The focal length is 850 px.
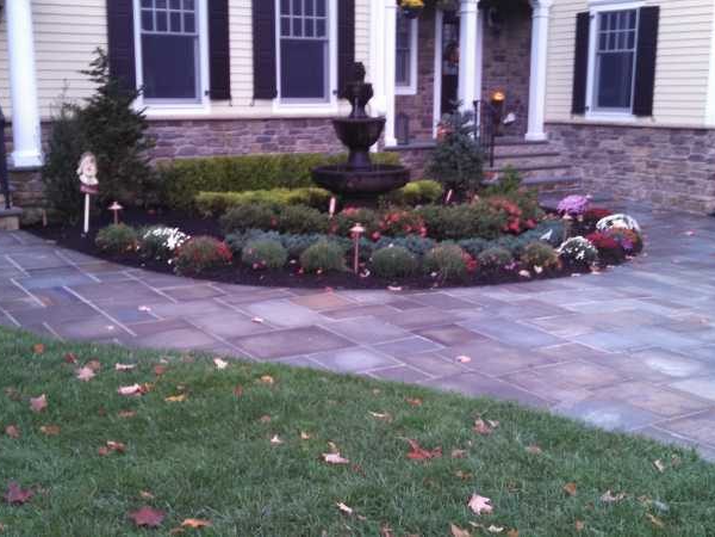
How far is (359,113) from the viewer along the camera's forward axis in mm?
9141

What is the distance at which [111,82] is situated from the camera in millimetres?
9332

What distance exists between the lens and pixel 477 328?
5781 mm

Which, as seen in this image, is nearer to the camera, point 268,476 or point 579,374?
point 268,476

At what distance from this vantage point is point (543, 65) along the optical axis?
46.3 feet

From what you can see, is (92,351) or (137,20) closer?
(92,351)

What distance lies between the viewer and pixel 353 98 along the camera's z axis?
360 inches

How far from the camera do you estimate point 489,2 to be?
14.8 meters

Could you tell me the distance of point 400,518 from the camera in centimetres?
295

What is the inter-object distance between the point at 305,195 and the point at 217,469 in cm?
738

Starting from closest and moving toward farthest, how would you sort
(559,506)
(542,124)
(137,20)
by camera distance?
(559,506) → (137,20) → (542,124)

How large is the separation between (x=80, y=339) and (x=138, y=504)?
253 centimetres

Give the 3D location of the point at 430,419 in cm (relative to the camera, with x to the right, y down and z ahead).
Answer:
(33, 69, 387)

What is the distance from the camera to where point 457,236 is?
8.51 m

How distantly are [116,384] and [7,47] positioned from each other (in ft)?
22.7

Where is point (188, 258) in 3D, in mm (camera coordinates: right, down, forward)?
(-1451, -87, 7335)

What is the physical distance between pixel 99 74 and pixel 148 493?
23.7 feet

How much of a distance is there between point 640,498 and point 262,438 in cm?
154

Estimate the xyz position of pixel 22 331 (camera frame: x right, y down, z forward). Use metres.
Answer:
(-2.12, 0.39, 5.38)

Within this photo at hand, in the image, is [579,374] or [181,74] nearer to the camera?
[579,374]

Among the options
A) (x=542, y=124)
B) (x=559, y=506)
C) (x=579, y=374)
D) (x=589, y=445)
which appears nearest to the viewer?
(x=559, y=506)

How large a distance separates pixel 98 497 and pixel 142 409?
0.86 metres

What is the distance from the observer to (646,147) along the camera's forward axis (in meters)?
12.8
